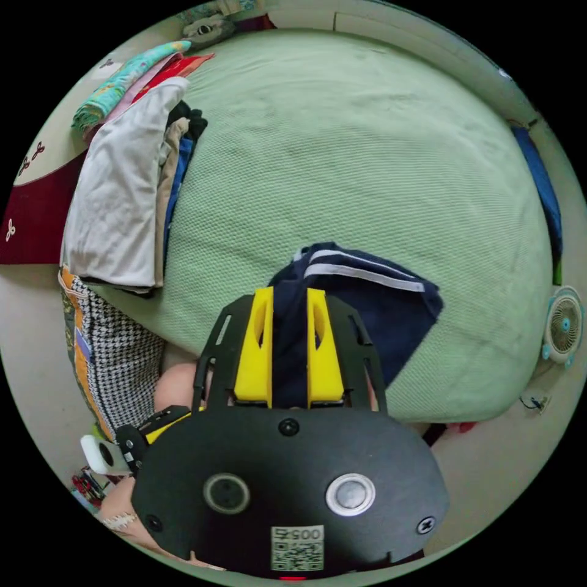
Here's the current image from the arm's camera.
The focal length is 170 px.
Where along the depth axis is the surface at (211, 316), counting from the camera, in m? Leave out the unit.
0.285

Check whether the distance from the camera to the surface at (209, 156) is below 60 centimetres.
Yes

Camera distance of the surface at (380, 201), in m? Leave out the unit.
0.220

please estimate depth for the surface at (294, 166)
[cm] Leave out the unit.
23.1

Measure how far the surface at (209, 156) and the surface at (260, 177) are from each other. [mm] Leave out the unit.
133

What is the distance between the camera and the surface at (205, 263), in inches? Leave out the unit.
10.7

